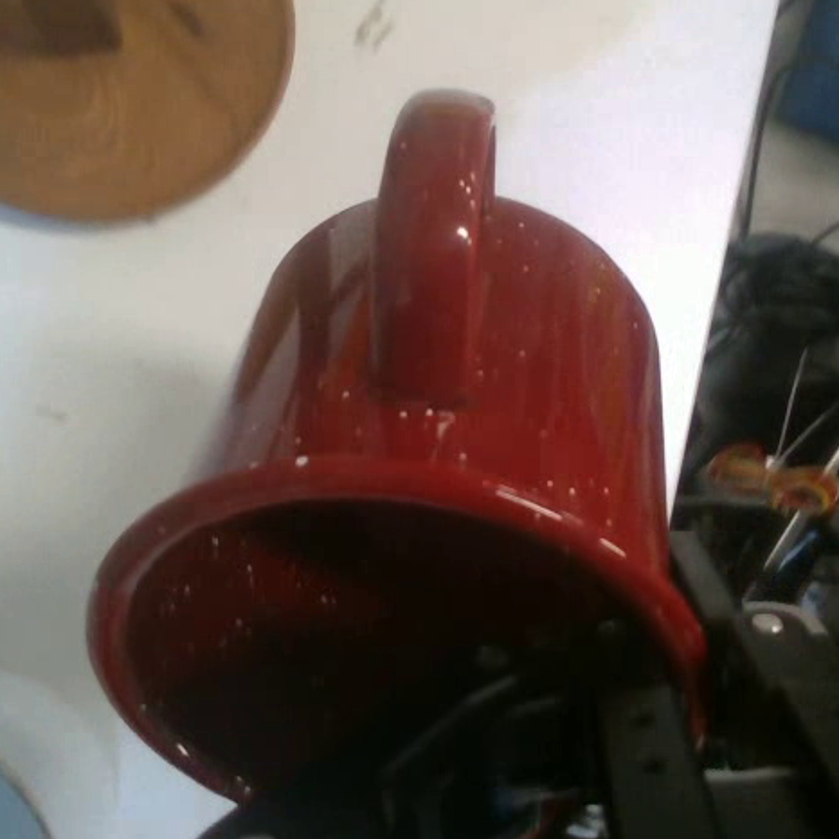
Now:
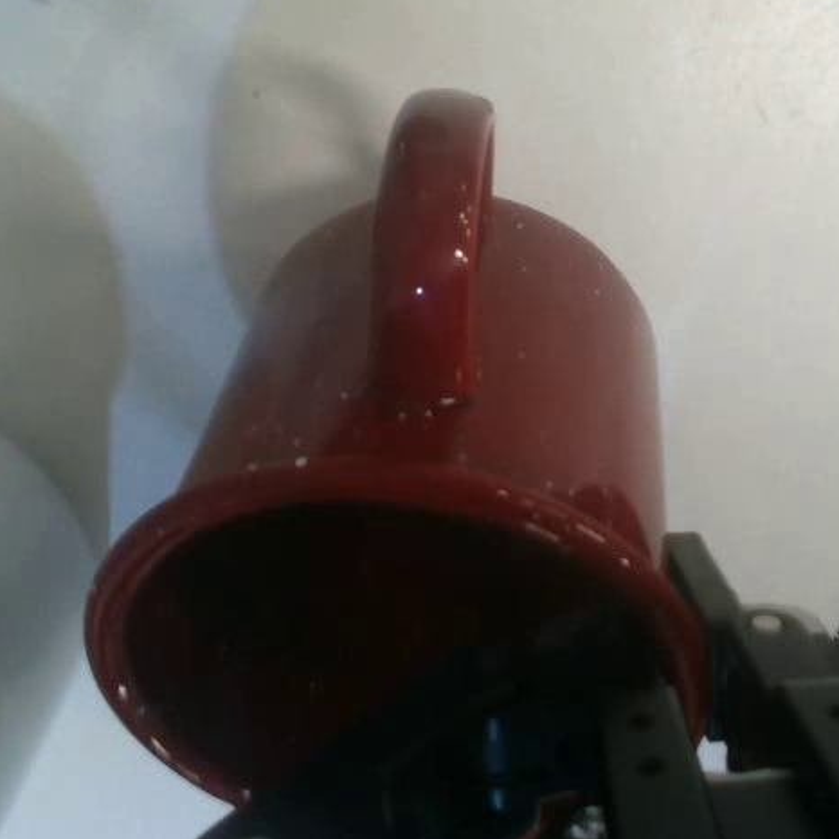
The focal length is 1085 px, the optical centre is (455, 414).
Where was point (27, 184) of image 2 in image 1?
[59, 524]
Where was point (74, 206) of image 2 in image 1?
[88, 533]
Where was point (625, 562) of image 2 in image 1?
moved
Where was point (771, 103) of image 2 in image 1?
hidden
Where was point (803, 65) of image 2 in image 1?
hidden
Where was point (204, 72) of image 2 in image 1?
[161, 443]
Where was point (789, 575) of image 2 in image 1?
hidden
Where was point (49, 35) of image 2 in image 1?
[70, 437]
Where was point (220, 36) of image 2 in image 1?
[169, 422]
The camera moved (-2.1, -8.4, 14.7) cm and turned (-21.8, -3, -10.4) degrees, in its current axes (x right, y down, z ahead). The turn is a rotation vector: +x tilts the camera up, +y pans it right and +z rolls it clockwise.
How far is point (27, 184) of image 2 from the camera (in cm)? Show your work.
In image 1: (59, 524)
Lens distortion: small
Without the rotation = (59, 524) rotated by (21.8, 3, 10.4) degrees = (130, 34)
Shift in y = 34 - 184 = -150 px
Pixels from centre = 34 - 414 = -380 px
Depth = (focal length * move down - pixels from centre * move ahead) / shift = (1085 * (-8.4) - (-380) * 14.7) / (-150) = (-9114 - (-5586)) / (-150) = -3528 / (-150) = 23.5 cm
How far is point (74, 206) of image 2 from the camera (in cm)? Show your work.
In image 1: (88, 533)
Lens distortion: small
Without the rotation = (88, 533) rotated by (21.8, 3, 10.4) degrees = (159, 49)
Shift in y = 49 - 206 = -157 px
Pixels from centre = 49 - 414 = -365 px
Depth = (focal length * move down - pixels from centre * move ahead) / shift = (1085 * (-8.4) - (-365) * 14.7) / (-157) = (-9114 - (-5365.5)) / (-157) = -3748.5 / (-157) = 23.9 cm
